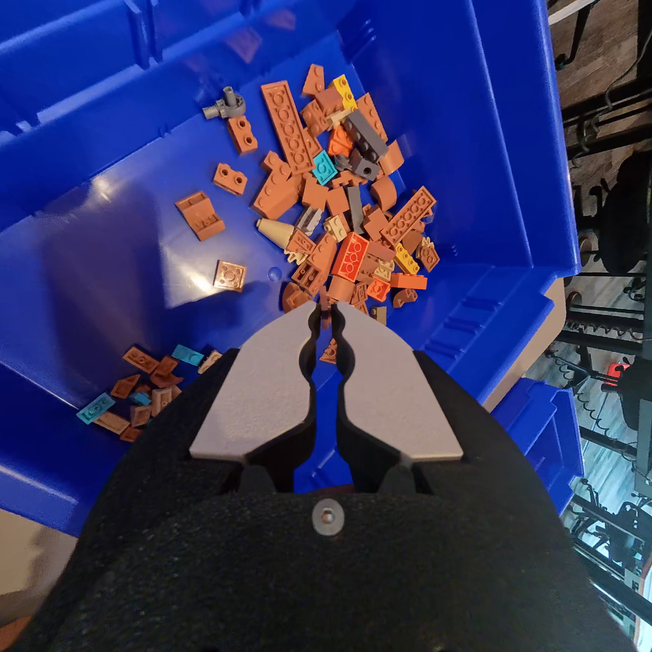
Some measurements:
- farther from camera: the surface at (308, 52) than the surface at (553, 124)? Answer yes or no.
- Yes
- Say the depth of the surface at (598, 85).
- I'd estimate 1.861 meters.
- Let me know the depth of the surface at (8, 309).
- About 0.129 meters.
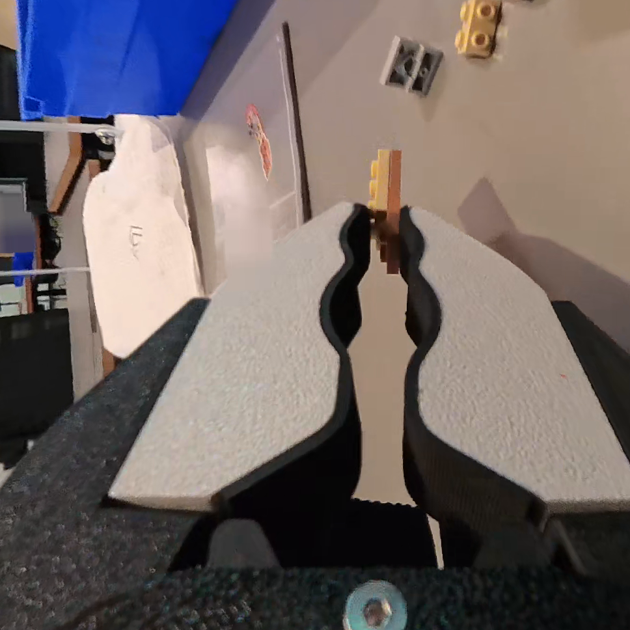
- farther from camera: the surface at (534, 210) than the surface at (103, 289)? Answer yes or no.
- No
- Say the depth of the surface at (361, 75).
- I'd estimate 0.203 meters.
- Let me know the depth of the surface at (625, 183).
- About 0.114 meters.
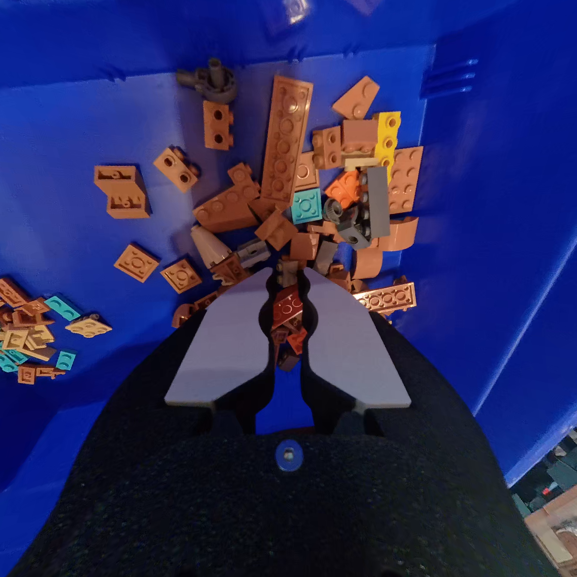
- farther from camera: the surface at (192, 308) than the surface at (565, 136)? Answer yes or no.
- Yes
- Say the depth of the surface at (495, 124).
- I'd estimate 0.087 meters.
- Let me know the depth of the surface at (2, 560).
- About 0.125 meters.
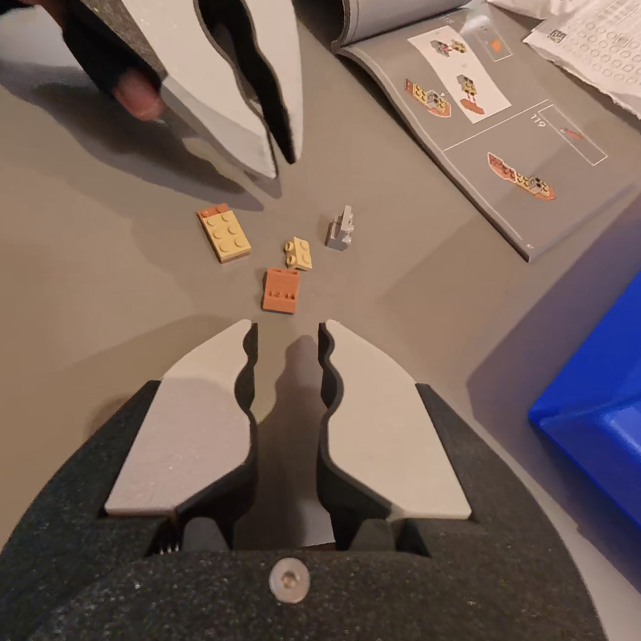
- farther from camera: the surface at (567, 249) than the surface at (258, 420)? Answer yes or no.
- Yes
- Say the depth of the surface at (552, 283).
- I'd estimate 0.213 meters.
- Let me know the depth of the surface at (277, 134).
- About 0.162 meters.
